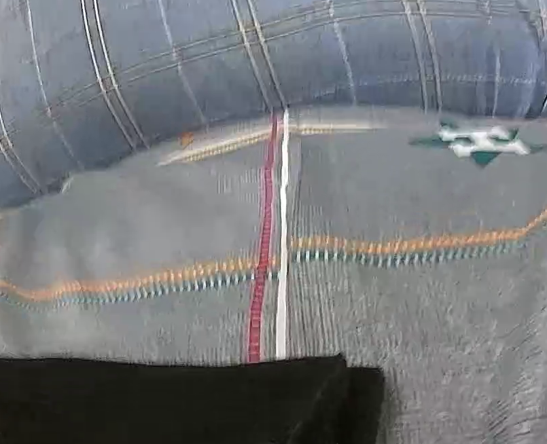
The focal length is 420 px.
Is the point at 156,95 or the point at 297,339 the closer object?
the point at 297,339

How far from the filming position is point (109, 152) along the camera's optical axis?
42.3 centimetres

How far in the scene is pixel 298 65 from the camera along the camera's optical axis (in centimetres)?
38.3

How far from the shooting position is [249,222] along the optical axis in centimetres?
22.4

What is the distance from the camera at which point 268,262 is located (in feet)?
0.628

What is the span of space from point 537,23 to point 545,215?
0.314m

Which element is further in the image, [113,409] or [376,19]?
[376,19]

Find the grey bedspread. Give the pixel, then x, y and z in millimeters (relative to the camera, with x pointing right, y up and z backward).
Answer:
[529, 357], at (84, -39, -113)

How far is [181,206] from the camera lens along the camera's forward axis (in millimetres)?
259

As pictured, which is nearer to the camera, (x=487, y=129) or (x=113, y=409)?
(x=113, y=409)

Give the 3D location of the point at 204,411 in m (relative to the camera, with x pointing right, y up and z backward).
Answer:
(-0.025, -0.065, -0.134)

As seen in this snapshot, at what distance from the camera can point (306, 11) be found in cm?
36.8

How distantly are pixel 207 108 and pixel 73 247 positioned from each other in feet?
0.685

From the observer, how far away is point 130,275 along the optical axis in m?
0.208

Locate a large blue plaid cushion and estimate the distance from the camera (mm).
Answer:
[237, 38], 380 mm

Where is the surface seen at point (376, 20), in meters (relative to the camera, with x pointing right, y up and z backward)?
(0.093, 0.202, -0.365)

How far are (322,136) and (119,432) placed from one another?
0.805 feet

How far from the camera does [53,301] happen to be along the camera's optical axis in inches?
8.14

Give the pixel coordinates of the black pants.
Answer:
(128,432)

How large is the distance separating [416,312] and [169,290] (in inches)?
4.40
